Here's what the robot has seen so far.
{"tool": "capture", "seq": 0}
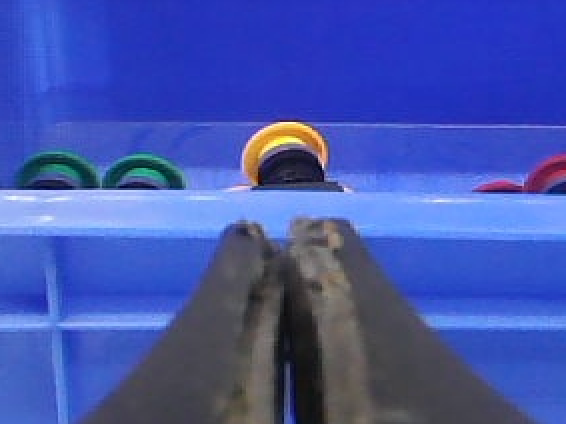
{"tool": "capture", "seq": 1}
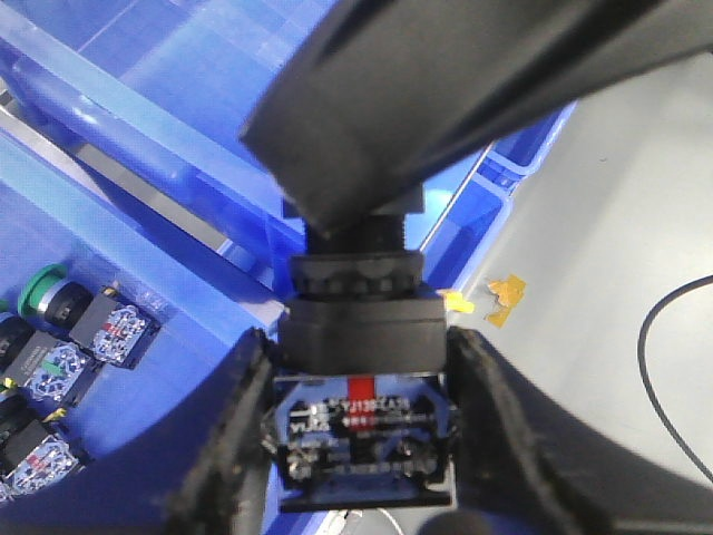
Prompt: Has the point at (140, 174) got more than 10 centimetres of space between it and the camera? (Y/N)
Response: Y

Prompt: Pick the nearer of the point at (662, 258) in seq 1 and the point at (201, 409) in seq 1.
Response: point at (201, 409) in seq 1

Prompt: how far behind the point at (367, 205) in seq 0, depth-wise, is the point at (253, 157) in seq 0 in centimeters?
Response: 21.7

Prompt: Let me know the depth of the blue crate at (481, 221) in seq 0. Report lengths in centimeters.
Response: 21.0

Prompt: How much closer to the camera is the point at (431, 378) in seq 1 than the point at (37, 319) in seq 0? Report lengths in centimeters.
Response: 11.2

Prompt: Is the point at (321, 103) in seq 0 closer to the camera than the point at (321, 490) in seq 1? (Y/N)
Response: N

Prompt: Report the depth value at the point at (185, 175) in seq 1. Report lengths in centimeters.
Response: 26.3

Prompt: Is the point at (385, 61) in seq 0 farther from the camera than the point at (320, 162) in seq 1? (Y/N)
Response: Y

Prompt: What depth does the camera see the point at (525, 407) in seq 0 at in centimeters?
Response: 24.4

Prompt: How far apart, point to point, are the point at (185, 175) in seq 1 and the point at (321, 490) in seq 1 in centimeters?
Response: 18.9

